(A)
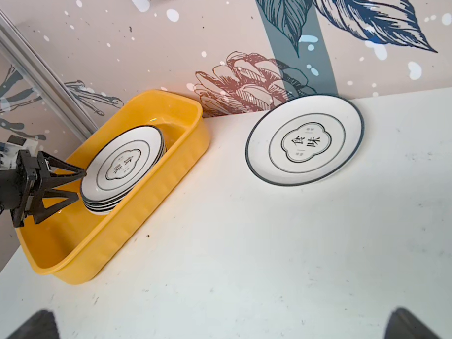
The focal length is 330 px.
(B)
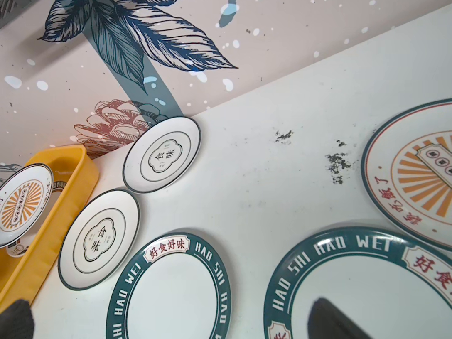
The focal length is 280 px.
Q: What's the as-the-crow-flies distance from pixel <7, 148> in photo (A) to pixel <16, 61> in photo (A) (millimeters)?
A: 312
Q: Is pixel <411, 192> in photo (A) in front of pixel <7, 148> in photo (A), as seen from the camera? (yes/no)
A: Yes.
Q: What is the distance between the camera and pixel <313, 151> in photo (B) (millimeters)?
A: 429
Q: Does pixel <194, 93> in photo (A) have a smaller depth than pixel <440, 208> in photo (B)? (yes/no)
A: No.
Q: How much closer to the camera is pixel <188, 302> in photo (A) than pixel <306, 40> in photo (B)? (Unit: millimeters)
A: 91
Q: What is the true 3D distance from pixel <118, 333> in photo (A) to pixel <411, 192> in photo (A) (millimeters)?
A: 399
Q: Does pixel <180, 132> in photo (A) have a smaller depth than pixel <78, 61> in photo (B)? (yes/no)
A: No.
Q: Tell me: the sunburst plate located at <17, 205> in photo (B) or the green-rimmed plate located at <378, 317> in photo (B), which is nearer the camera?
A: green-rimmed plate
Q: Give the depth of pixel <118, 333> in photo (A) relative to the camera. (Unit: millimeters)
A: 449
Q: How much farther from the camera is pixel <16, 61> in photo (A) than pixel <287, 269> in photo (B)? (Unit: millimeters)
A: 384
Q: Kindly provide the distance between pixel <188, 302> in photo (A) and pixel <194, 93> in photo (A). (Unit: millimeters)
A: 382
